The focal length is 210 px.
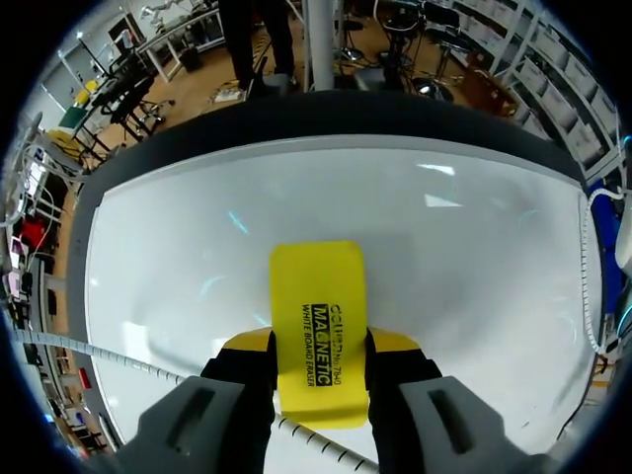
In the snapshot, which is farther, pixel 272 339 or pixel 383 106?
pixel 383 106

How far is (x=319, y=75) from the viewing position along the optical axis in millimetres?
673

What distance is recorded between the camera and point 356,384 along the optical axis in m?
0.084

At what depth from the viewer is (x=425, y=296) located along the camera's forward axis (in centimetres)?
12.2

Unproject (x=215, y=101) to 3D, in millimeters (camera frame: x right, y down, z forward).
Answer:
(-860, -1146, 1248)

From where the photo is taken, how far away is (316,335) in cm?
8.8

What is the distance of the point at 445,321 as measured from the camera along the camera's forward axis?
11.6 cm

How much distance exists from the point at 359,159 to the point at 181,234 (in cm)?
15.6

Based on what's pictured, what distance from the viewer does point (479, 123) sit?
6.40 inches

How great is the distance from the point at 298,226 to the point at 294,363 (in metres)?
0.086

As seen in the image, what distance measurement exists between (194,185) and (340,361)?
17.6 cm

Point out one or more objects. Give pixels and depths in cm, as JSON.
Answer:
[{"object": "whiteboard", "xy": [444, 237], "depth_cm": 13.1}, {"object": "eraser", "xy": [318, 307], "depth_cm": 9.1}]

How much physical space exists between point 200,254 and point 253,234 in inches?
1.80

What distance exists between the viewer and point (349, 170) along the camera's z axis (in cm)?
14.8

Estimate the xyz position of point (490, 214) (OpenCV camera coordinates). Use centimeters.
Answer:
(14.4, -2.3, 13.3)

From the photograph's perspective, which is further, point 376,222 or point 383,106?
point 383,106

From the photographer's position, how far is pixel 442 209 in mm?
136
